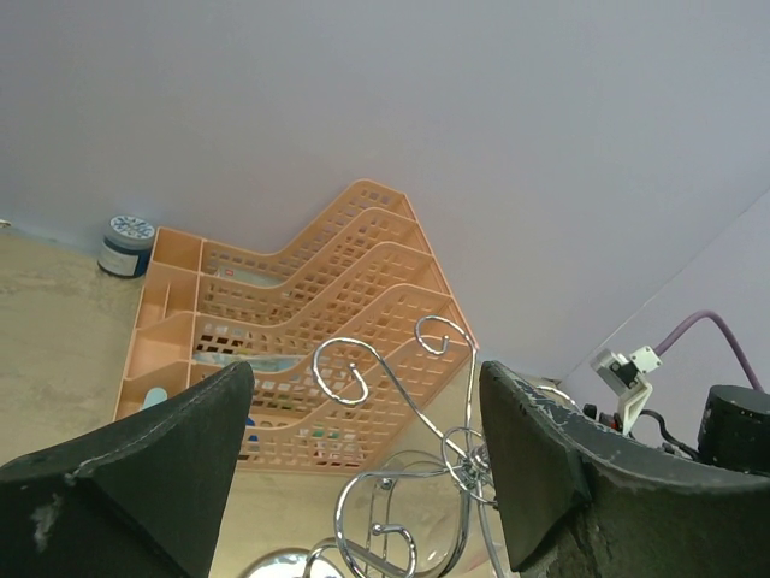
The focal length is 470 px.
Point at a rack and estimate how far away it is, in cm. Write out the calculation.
Location: (359, 276)
Opposite edges: (273, 469), (332, 202)
Apparent span = √((332 − 273)² + (469 − 202)²) = 273 px
Physical span ≈ 38.5 cm
Depth = focal length × physical span ÷ apparent span = 470 × 38.5 ÷ 273 = 66.3 cm
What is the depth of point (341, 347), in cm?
57.5
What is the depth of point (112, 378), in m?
0.562
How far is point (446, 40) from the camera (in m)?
0.609
